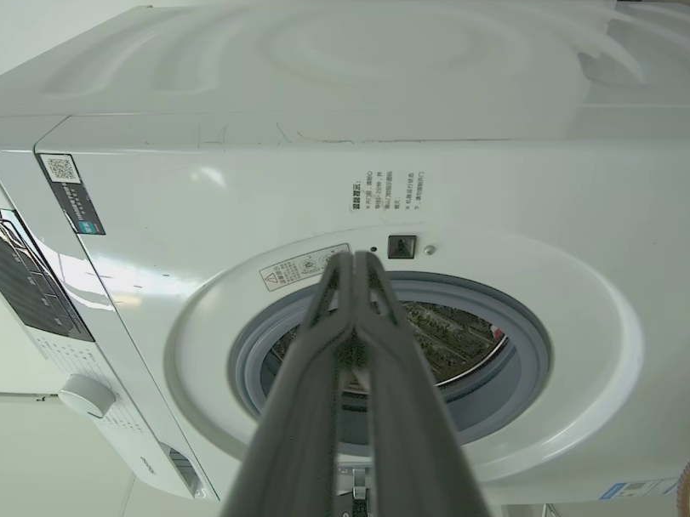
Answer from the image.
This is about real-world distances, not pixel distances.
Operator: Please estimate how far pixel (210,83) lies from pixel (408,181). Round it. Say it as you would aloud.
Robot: Nineteen centimetres.
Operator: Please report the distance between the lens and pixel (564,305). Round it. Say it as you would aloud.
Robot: Thirty-eight centimetres.
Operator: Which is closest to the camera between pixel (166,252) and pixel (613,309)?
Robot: Pixel (166,252).
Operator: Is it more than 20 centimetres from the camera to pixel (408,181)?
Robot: Yes.
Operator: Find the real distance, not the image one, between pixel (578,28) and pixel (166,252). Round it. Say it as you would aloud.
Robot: Fifty-five centimetres.
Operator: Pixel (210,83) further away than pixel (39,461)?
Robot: No.
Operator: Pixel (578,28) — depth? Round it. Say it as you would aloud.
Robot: Fifty centimetres.
